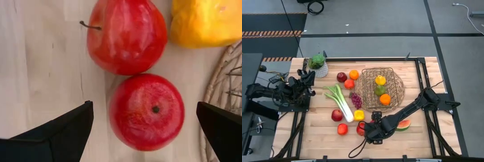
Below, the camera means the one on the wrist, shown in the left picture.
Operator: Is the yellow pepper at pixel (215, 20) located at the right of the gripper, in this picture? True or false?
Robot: true
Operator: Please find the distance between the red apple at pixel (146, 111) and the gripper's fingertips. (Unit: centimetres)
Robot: Estimated at 1.7 centimetres.
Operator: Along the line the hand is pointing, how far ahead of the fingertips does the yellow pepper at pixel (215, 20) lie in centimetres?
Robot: 4.3 centimetres.
